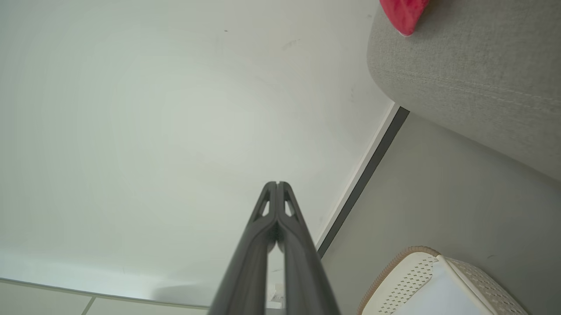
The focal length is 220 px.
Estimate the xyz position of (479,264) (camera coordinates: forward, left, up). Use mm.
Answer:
(411, -402, -181)

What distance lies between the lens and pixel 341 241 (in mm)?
894

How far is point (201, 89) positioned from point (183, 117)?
0.325 ft

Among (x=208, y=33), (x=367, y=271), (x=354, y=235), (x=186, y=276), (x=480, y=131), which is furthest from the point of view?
(x=186, y=276)

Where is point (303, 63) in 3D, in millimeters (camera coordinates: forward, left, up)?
(577, -63, 304)

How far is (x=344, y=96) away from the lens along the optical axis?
0.631 metres

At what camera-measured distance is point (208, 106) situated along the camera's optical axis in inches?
24.14

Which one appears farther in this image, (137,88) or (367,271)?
(367,271)

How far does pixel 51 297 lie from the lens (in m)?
0.701

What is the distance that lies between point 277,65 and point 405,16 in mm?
412

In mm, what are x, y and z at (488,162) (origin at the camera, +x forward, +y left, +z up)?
(436, -443, 27)

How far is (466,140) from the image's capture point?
0.489m

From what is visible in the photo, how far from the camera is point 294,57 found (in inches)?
22.34

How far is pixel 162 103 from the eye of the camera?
600 mm

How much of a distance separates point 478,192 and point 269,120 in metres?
0.541

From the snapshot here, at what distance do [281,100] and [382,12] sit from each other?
1.135 ft

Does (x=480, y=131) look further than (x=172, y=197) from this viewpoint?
No

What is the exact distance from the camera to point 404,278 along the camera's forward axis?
453 millimetres

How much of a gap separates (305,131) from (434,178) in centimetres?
37.8

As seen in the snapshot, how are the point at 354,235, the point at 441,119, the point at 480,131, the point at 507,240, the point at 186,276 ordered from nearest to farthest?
the point at 480,131 → the point at 441,119 → the point at 507,240 → the point at 354,235 → the point at 186,276

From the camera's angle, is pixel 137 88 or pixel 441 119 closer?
pixel 441 119

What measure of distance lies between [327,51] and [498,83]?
48.2cm

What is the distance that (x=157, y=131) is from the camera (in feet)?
2.098
